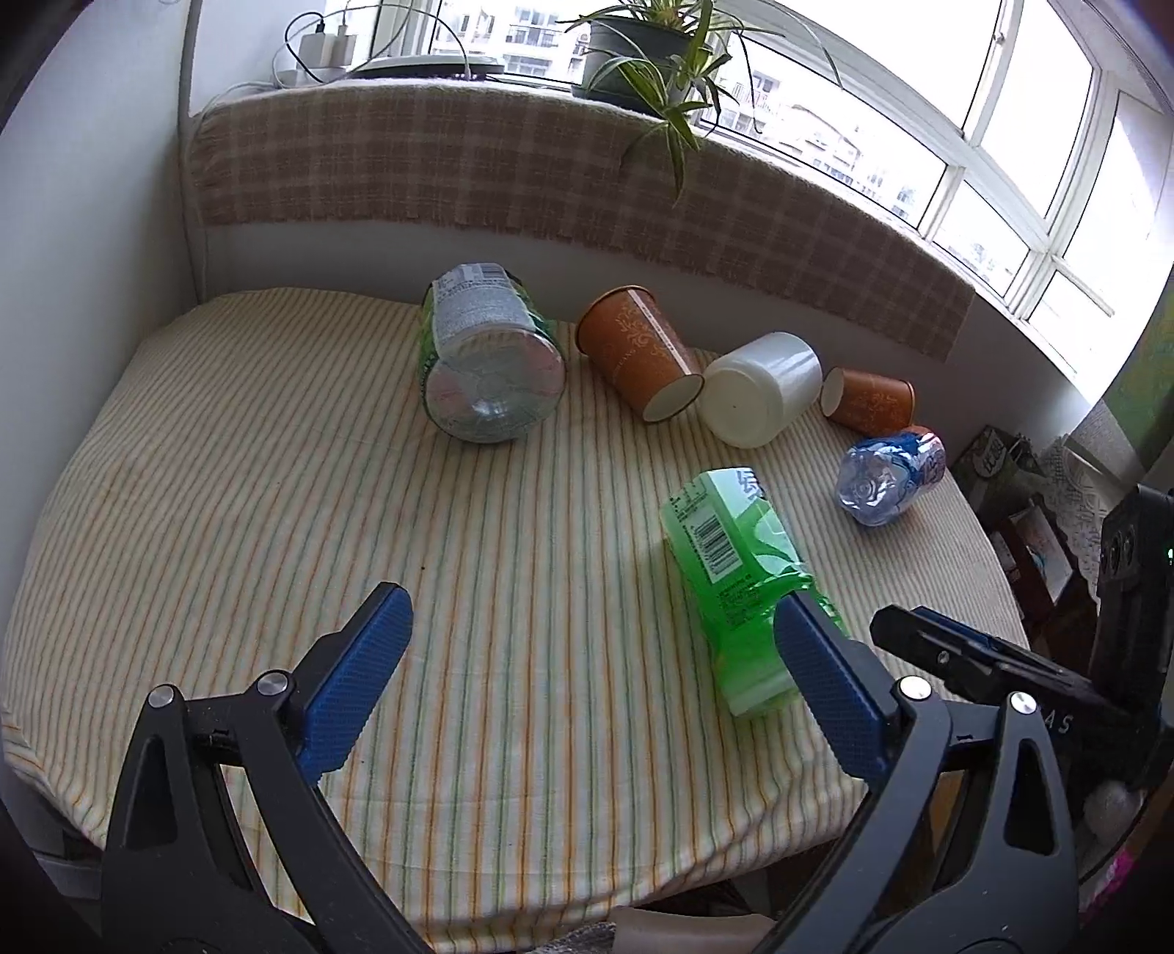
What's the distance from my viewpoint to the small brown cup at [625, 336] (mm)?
295 mm.
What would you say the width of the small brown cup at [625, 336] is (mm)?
56 mm.
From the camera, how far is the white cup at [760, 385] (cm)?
28.3 cm.
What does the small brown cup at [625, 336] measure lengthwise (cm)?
9.7 cm.
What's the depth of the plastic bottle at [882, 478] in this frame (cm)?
27.4 cm.
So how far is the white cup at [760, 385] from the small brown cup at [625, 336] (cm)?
9.6 cm.
